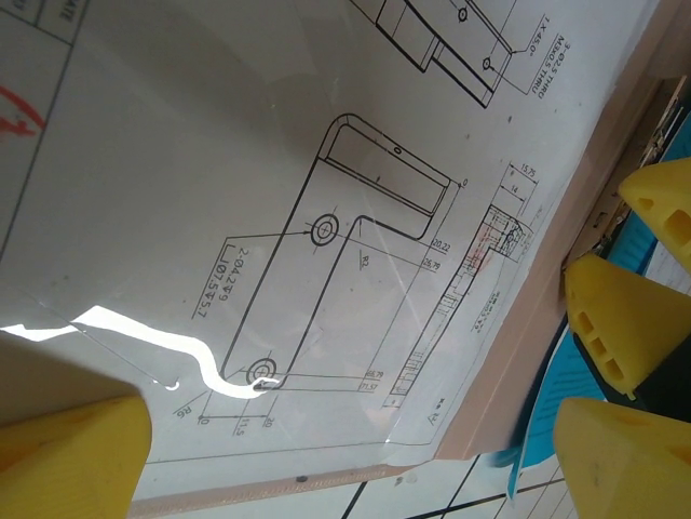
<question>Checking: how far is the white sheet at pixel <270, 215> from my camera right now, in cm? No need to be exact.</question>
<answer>9</answer>
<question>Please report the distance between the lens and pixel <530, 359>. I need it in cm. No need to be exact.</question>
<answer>22</answer>
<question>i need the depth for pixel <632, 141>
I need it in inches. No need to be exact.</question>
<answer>8</answer>
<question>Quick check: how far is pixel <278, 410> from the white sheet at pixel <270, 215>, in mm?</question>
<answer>58</answer>
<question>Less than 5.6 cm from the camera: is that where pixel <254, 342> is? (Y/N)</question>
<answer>N.</answer>
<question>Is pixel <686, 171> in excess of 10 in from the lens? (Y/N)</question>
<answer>N.</answer>
